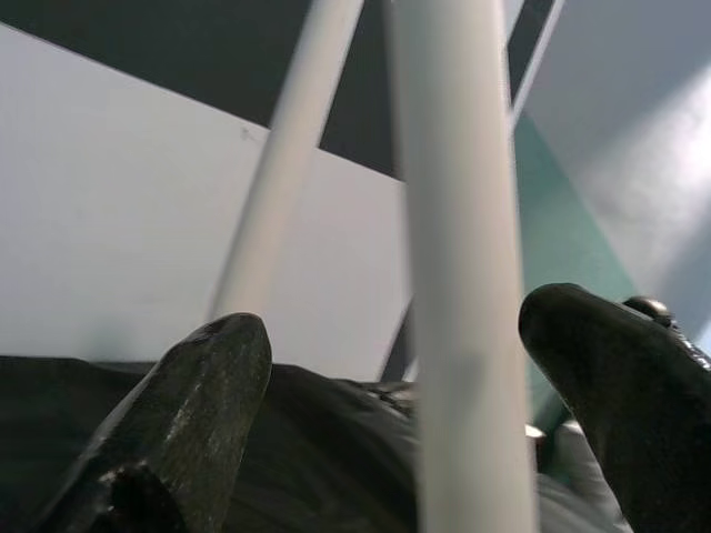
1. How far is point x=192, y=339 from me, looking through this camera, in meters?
0.080 meters.
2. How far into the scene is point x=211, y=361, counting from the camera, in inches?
2.9 inches.
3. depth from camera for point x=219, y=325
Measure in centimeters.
8.9 centimeters.
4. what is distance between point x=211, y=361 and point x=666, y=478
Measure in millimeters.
69 millimeters.
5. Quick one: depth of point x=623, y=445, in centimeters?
6.8 centimeters.
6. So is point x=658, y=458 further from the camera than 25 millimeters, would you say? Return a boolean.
True
